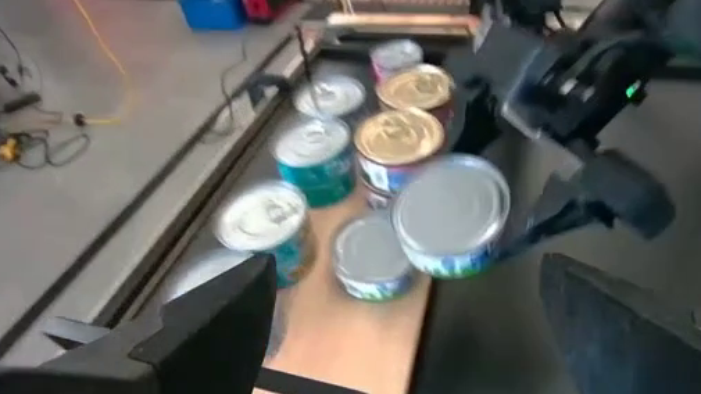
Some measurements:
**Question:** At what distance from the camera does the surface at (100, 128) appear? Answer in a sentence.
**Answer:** The distance from the camera to the surface at (100, 128) comes out to 2.38 meters.

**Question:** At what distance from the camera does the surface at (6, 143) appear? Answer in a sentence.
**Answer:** The distance from the camera to the surface at (6, 143) comes out to 2.40 meters.

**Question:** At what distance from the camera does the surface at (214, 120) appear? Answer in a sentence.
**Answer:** The distance from the camera to the surface at (214, 120) comes out to 2.27 meters.

